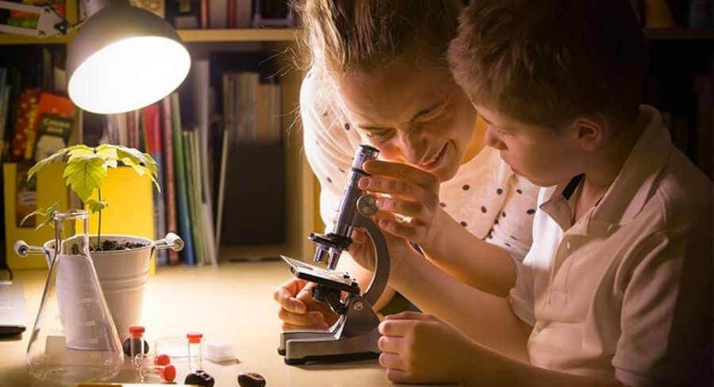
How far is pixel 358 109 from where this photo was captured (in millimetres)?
1565

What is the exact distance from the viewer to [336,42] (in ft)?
5.07

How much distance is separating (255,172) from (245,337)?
81cm

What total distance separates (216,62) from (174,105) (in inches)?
14.2

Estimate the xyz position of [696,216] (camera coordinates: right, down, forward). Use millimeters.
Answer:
(417, 28, 1297)

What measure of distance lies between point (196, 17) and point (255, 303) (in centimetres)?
72

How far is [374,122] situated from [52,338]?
557 mm

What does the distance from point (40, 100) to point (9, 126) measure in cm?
9

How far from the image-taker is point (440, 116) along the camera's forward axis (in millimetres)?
1574

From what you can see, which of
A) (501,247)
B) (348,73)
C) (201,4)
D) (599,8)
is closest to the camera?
(599,8)

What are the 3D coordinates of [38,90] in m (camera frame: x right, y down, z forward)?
(-0.68, -0.22, 2.27)

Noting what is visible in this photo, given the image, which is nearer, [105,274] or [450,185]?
[105,274]

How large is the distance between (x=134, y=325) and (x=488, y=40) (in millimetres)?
727

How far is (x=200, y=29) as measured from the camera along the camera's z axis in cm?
229

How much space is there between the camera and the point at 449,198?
6.52 ft

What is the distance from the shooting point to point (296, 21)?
2.33m

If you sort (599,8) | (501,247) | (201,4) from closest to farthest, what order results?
(599,8) → (501,247) → (201,4)

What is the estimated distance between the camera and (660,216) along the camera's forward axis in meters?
1.31

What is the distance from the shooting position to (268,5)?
2.35 m

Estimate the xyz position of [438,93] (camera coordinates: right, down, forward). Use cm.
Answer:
(12, -15, 156)

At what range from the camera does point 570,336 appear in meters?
1.44

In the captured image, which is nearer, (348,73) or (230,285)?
(348,73)

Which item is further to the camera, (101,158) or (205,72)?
(205,72)
